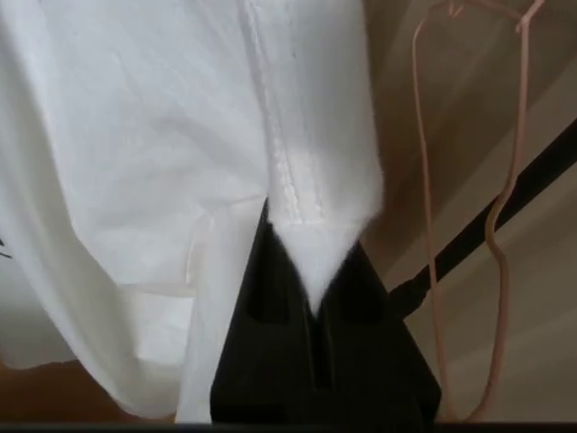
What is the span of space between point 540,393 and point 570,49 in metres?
0.623

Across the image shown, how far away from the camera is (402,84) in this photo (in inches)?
24.36

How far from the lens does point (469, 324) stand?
0.793 meters

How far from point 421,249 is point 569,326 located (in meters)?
0.258

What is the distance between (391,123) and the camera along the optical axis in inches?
26.97

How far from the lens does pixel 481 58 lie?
0.521 m

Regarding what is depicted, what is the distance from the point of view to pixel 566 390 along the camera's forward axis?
69.1cm

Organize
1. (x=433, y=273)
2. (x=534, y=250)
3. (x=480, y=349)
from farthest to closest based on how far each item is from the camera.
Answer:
1. (x=480, y=349)
2. (x=534, y=250)
3. (x=433, y=273)

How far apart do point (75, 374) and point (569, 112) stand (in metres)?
1.218

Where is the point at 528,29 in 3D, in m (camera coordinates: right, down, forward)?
(0.284, -0.222, 0.463)

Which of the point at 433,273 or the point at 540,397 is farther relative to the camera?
the point at 540,397

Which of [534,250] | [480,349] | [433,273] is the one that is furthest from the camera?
[480,349]

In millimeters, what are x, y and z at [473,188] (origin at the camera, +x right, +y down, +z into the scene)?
(291, -45, 619)

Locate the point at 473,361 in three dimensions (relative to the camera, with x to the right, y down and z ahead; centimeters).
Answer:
(38.6, 30.3, 81.5)

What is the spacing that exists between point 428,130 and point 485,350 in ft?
1.478

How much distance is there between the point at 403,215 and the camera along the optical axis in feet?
2.577

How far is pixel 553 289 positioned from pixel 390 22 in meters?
0.479

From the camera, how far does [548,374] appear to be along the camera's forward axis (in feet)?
2.300

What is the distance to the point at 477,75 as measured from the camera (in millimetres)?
539

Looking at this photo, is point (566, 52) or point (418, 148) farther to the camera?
point (418, 148)

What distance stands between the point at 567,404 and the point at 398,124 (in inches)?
23.28

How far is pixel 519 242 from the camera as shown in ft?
2.079
